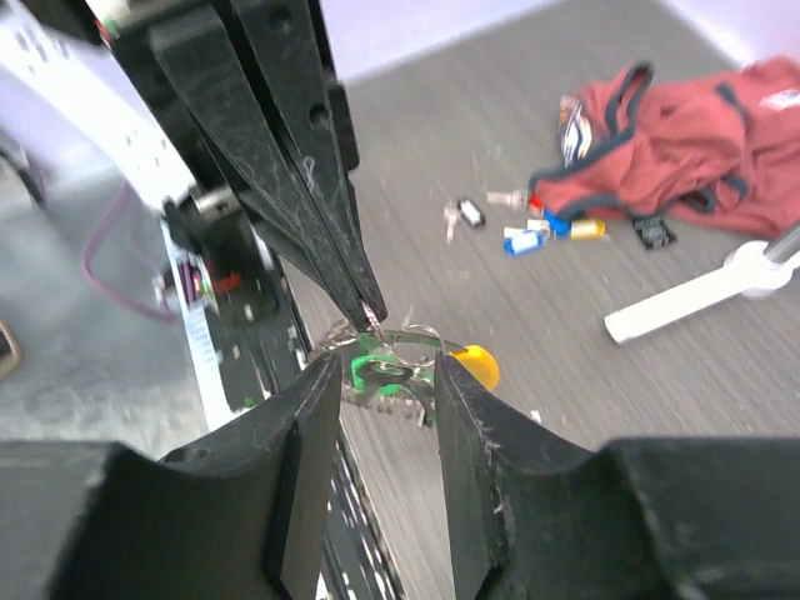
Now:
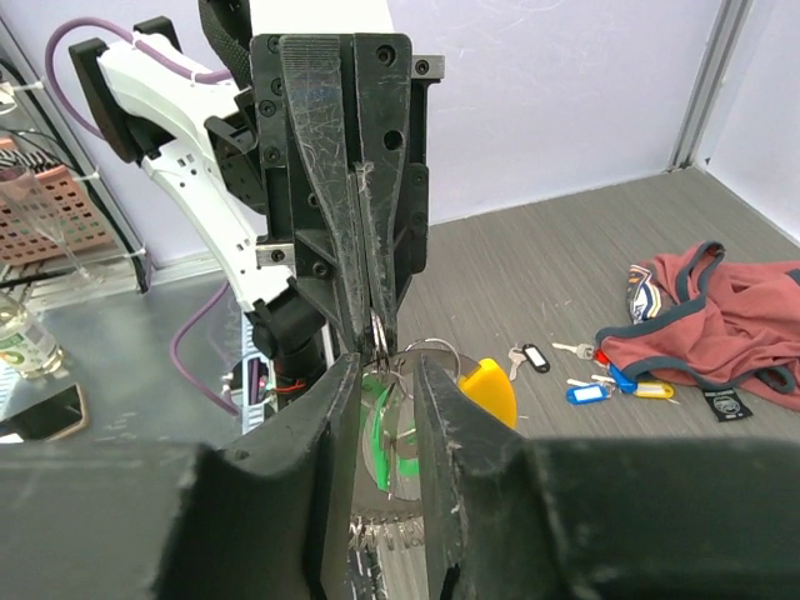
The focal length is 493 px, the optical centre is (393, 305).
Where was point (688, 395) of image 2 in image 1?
[618, 229]
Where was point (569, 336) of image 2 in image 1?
[502, 184]
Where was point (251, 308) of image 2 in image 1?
[161, 209]
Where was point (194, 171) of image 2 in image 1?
[42, 52]
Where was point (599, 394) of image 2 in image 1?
[535, 241]
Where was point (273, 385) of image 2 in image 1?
[208, 286]
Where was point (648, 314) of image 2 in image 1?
[579, 151]
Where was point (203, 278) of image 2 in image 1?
[100, 177]
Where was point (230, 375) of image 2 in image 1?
[161, 280]
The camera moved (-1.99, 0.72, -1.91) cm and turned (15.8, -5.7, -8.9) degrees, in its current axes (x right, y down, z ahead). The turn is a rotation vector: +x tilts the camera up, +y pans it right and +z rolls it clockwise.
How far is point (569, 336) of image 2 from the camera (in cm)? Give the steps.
In image 1: (502, 184)
Lens distortion: small
Corrected for the turn = (502, 184) rotated by (-15.8, 5.7, 8.9) degrees = (559, 343)
Disparity in x = 559 - 569 = -10 px
Pixels from centre = 559 - 393 = 166 px
Depth = (focal length * move right - pixels from centre * move ahead) / disparity = (493 * (-1.99) - 166 * (-1.91)) / (-10) = (-981.07 - (-317.06)) / (-10) = -664.01 / (-10) = 66.4 cm
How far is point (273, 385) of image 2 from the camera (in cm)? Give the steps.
In image 1: (208, 286)
Lens distortion: small
Corrected for the turn = (208, 286) rotated by (-15.8, 5.7, 8.9) degrees = (254, 397)
Disparity in x = 254 - 273 = -19 px
Pixels from centre = 254 - 393 = -139 px
Depth = (focal length * move right - pixels from centre * move ahead) / disparity = (493 * (-1.99) - (-139) * (-1.91)) / (-19) = (-981.07 - 265.49) / (-19) = -1246.56 / (-19) = 65.6 cm
